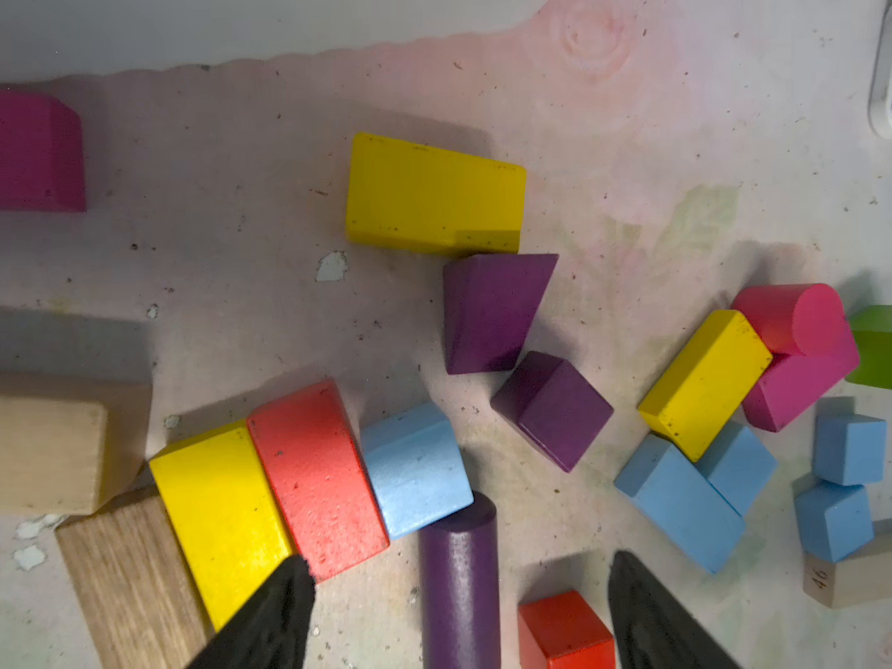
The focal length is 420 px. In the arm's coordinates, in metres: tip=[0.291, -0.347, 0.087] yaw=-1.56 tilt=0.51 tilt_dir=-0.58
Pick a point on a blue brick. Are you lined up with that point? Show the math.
Blue brick: at (661, 479)
Where the gripper would land: (419, 480)
Offset right in the picture ≈ 0.107 m
Offset up in the picture ≈ -0.017 m
Picture right, in the arm's axes = (cos(yaw), sin(yaw)) = (cos(-1.56), sin(-1.56)) = (0.011, -1.000)
Picture up, in the arm's axes = (-sin(yaw), cos(yaw)) = (1.000, 0.011)
Move = offset right × picture right + offset up × picture up = 0.107 × (0.011, -1.000) + (-0.017) × (1.000, 0.011) = (-0.016, -0.107) m
Target = tip + move = (0.291, -0.347) + (-0.016, -0.107) = (0.275, -0.454) m
Length of the move = √((-0.016)² + (-0.107)²) = 0.108 m
Lined up (within 0.02 m)? 0.108 ≥ 0.02, so no
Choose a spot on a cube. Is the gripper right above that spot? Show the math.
Cube: at (548, 401)
Where the gripper would land: (419, 480)
Offset right in the picture ≈ 0.046 m
Offset up in the picture ≈ 0.021 m
Picture right, in the arm's axes = (cos(yaw), sin(yaw)) = (cos(-1.56), sin(-1.56)) = (0.011, -1.000)
Picture up, in the arm's axes = (-sin(yaw), cos(yaw)) = (1.000, 0.011)
Move = offset right × picture right + offset up × picture up = 0.046 × (0.011, -1.000) + 0.021 × (1.000, 0.011) = (0.022, -0.046) m
Target = tip + move = (0.291, -0.347) + (0.022, -0.046) = (0.313, -0.393) m
Length of the move = √(0.022² + (-0.046)²) = 0.051 m
Lined up (within 0.02 m)? 0.051 ≥ 0.02, so no
